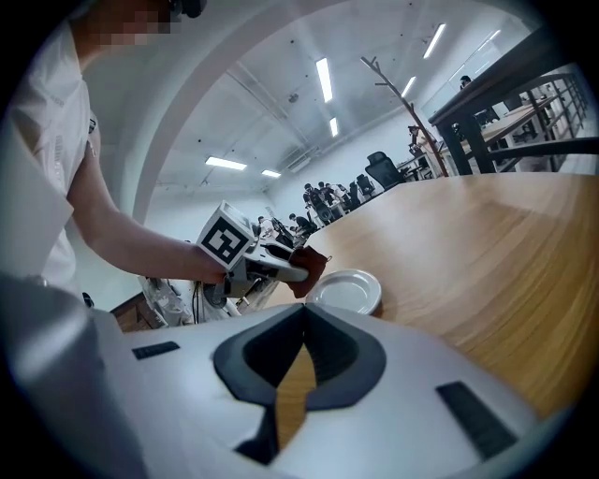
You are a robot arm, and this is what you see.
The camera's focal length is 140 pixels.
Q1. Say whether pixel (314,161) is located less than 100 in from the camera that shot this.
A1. no

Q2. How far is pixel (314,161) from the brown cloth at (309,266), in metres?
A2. ~5.783 m

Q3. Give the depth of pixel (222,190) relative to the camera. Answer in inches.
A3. ~169.3 in

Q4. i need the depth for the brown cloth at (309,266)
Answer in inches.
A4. ~10.3 in

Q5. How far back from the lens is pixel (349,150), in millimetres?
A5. ~4773 mm

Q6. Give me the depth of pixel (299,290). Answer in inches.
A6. ~10.4 in

